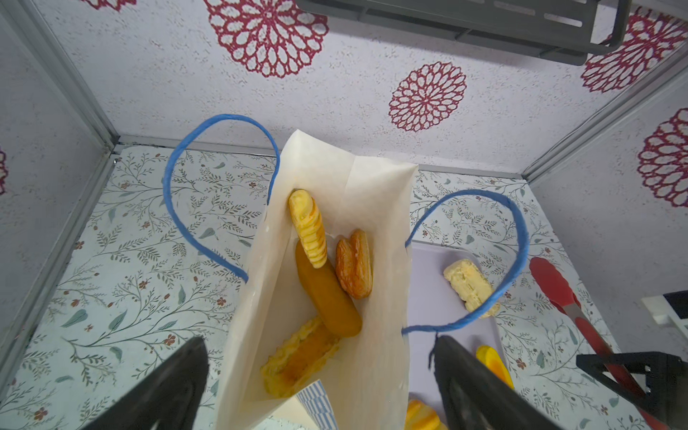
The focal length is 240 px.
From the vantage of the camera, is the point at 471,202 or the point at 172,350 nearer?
the point at 172,350

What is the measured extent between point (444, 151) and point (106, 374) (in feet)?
2.796

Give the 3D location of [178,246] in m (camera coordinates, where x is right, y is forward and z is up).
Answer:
(-0.280, 0.467, -0.060)

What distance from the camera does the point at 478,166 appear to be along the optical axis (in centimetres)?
75.7

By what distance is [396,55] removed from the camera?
477mm

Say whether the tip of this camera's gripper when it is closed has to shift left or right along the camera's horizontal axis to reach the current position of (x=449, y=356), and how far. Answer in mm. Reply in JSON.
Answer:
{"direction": "right", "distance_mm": 43}

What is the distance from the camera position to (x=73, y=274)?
0.414m

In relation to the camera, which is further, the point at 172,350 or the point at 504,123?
the point at 504,123

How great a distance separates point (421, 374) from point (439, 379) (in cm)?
41.6

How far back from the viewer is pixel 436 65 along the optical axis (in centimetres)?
49.7

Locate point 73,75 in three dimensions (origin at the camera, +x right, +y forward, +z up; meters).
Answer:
(-0.483, 0.465, 0.251)

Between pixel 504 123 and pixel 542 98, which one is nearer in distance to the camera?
pixel 542 98

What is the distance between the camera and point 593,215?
2.062ft

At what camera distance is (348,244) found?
1.352ft

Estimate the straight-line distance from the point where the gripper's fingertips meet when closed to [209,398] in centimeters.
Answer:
4.1

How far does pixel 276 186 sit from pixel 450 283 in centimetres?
43.5

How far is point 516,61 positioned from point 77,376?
93.0cm

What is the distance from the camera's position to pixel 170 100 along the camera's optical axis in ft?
1.738

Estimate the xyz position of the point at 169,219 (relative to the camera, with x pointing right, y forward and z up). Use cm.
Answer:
(-31.2, 49.1, -1.2)

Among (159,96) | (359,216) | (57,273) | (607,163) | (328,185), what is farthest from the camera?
(607,163)

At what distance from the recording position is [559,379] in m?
0.468

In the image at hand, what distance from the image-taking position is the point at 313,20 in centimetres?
42.2

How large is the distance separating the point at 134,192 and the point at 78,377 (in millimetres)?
309

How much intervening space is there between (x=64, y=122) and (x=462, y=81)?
834 mm

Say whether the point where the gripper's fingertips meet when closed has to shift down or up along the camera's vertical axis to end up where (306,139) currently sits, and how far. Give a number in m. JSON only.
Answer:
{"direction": "up", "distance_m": 0.130}

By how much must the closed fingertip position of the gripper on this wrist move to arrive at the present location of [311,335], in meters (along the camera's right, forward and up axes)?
(-0.018, 0.276, -0.126)

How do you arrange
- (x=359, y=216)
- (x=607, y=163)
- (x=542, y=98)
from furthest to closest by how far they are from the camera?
(x=607, y=163), (x=542, y=98), (x=359, y=216)
